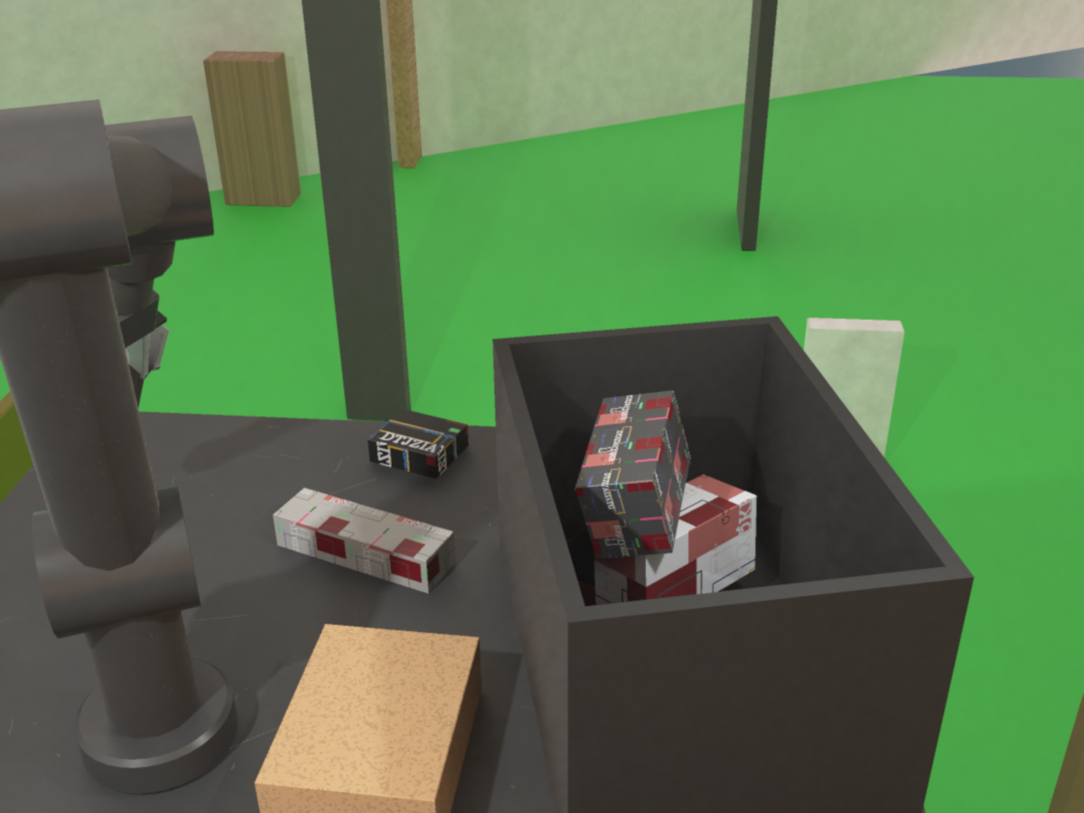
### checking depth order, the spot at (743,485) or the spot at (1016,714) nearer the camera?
spot at (743,485)

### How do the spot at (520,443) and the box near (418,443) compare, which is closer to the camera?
spot at (520,443)

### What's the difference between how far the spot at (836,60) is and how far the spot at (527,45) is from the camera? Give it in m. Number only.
0.68

